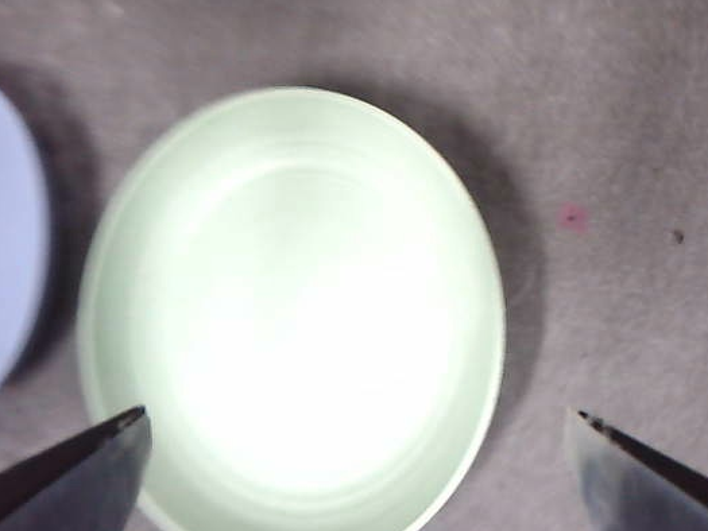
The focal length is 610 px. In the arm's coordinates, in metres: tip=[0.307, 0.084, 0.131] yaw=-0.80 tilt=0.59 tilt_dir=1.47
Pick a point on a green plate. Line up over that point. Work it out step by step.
Green plate: at (290, 295)
Where the gripper would land: (482, 392)
Error right in the picture ≈ -0.090 m
Error up in the picture ≈ 0.040 m
Picture right, in the arm's axes = (cos(yaw), sin(yaw)) = (cos(-0.80), sin(-0.80)) = (0.697, -0.717)
Picture up, in the arm's axes = (-sin(yaw), cos(yaw)) = (0.717, 0.697)
Move = error right × picture right + error up × picture up = -0.090 × (0.697, -0.717) + 0.040 × (0.717, 0.697) = (-0.034, 0.092) m
New position = tip + move = (0.307, 0.084) + (-0.034, 0.092) = (0.273, 0.176) m
Distance to move = √((-0.034)² + 0.092²) = 0.098 m
Lined up to begin with (within 0.02 m)? 0.098 ≥ 0.02, so no
